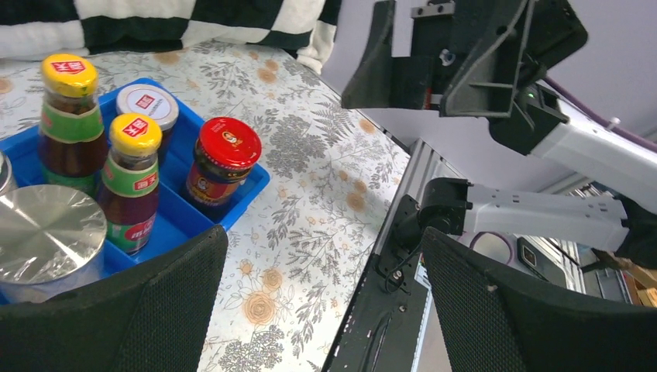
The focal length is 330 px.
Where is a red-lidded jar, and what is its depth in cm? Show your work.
Position in the image: (228, 146)
Opposite edges: (194, 150), (242, 179)
Size in pixels = √((242 − 194)² + (179 − 150)²) = 56 px
Physical size ≈ 5.7 cm
Depth = focal length × physical size / size in pixels = 330 × 5.7 / 56 = 33.6 cm
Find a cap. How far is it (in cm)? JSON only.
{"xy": [69, 73], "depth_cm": 23.6}
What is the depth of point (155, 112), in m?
0.36
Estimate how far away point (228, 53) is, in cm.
63.4
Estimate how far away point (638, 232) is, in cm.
41.3
